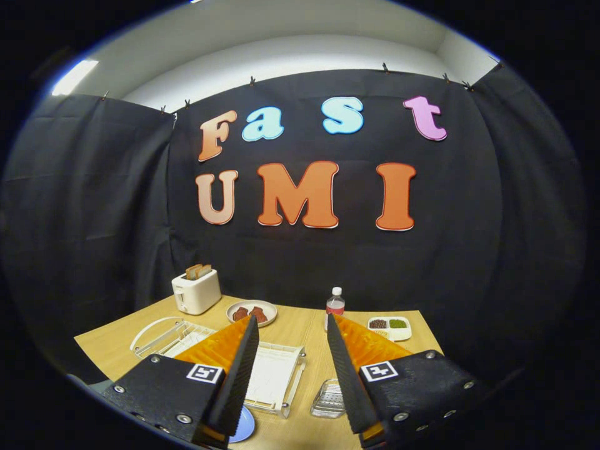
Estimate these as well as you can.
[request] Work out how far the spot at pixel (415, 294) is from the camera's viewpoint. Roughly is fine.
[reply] 0.68 meters.
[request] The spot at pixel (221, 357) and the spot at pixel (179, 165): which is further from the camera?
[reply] The spot at pixel (179, 165).
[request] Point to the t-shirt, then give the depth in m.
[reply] Not in this picture.
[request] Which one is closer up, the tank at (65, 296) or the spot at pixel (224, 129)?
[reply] Not in this picture.
